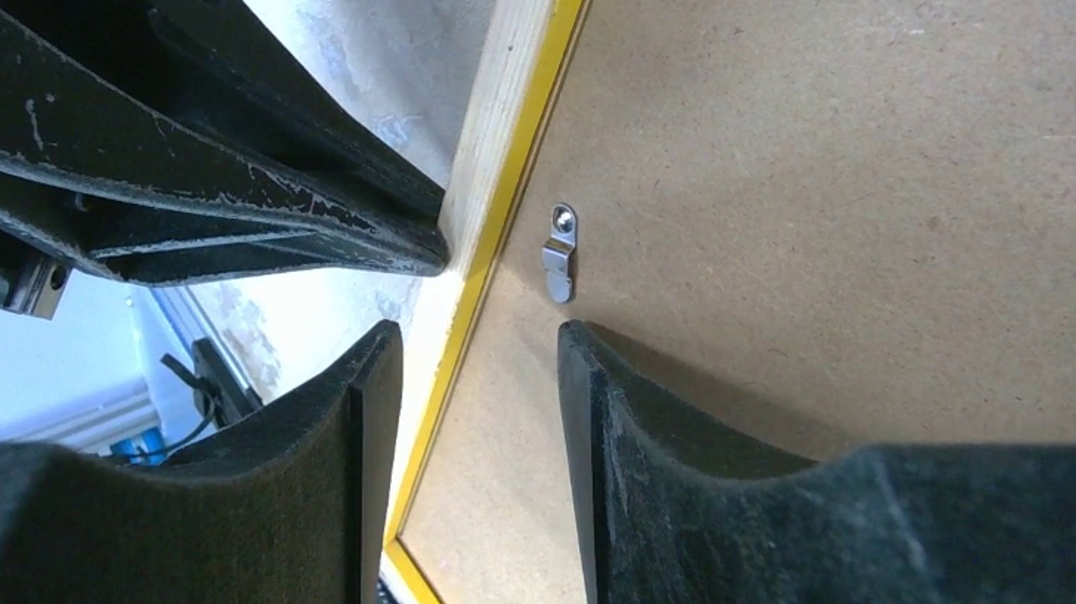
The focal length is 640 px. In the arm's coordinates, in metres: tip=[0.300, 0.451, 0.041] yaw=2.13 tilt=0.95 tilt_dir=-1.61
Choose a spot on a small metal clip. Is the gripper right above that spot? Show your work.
Small metal clip: at (560, 245)
Where the gripper would land: (536, 309)
Offset right in the image ≈ 0.008 m
Offset up in the image ≈ 0.020 m
Image right, in the arm's axes = (cos(yaw), sin(yaw)) = (cos(2.13), sin(2.13)) = (-0.531, 0.848)
Image up, in the arm's axes = (-sin(yaw), cos(yaw)) = (-0.848, -0.531)
Move = offset right × image right + offset up × image up = 0.008 × (-0.531, 0.848) + 0.020 × (-0.848, -0.531) = (-0.021, -0.004) m
Target = tip + move = (0.300, 0.451) + (-0.021, -0.004) = (0.279, 0.447) m
Distance to move = √((-0.021)² + (-0.004)²) = 0.021 m
Lined up (within 0.02 m)? 0.021 ≥ 0.02, so no
